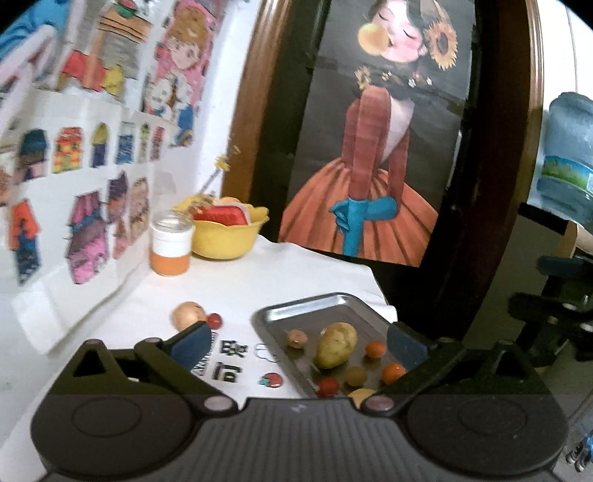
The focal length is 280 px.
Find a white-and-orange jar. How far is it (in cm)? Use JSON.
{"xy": [171, 247], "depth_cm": 45.2}
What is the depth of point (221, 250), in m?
0.555
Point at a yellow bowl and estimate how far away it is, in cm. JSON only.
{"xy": [230, 237], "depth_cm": 53.9}
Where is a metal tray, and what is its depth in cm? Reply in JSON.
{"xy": [315, 304], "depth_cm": 48.0}
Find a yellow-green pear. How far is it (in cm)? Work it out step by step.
Pixel: (335, 345)
Edge pixels: (318, 341), (353, 352)
Span in the image = √((353 - 318)² + (352 - 341)²) = 37 px
True span ≈ 4.9 cm
Distance = focal length × true span / span in the image = 280 × 4.9 / 37 = 37.1 cm
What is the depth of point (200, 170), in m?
0.675
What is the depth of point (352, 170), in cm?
90.7
